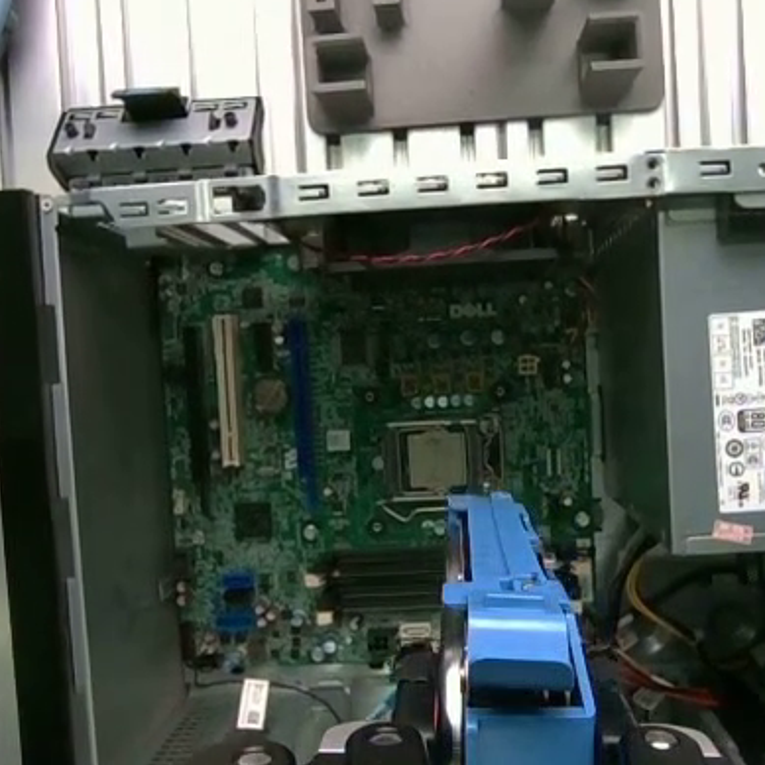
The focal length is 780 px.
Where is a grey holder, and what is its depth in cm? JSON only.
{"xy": [447, 14], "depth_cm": 44.7}
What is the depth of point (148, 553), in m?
0.415
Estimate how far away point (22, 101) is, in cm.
46.1
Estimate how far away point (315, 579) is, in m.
0.448
